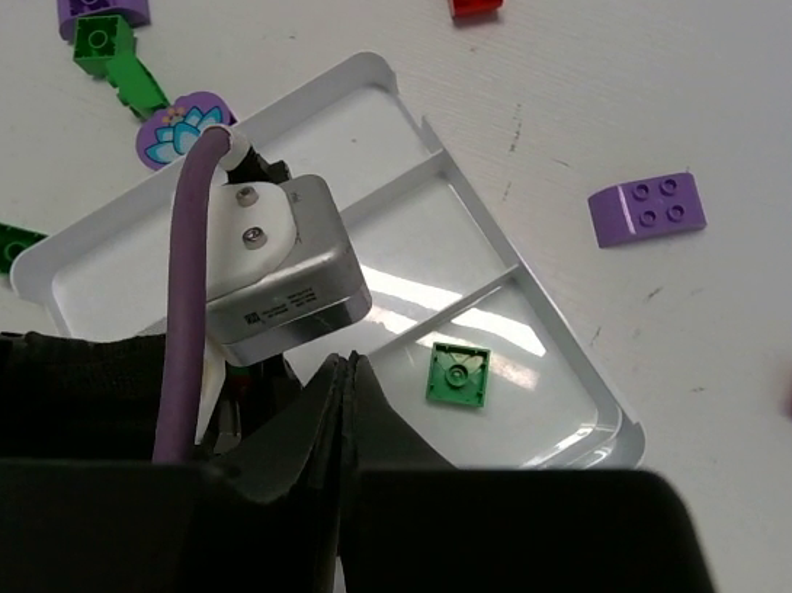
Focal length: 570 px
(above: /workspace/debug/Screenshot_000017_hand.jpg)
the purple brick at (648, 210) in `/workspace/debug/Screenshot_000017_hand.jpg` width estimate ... 0.035 m
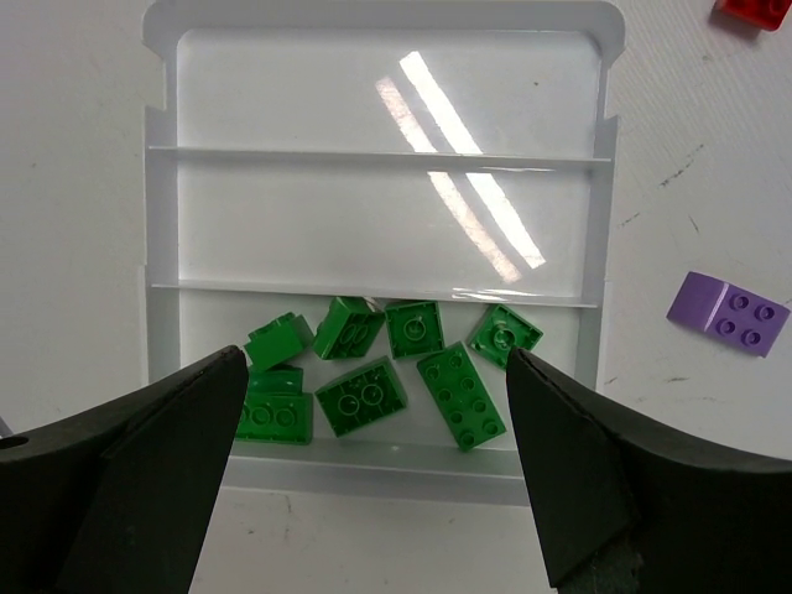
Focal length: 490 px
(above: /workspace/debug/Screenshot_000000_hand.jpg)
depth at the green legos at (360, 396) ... 0.299 m
